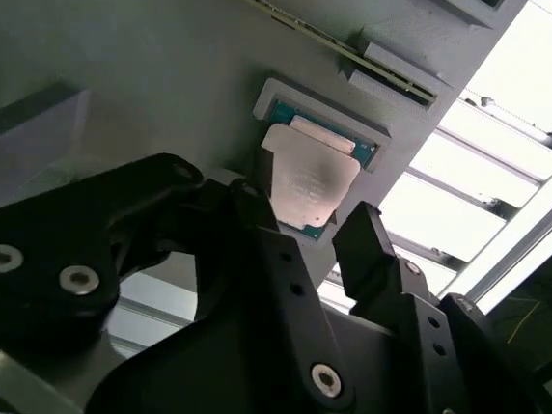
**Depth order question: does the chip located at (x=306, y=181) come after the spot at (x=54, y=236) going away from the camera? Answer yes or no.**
yes

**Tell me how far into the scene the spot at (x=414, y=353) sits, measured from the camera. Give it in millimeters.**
roughly 79 millimeters

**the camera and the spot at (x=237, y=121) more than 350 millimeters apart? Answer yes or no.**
no

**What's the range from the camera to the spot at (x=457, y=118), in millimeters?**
roughly 170 millimeters

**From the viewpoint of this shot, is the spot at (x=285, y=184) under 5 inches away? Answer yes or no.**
no

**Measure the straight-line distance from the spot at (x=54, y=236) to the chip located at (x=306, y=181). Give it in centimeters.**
roughly 11.2 centimeters

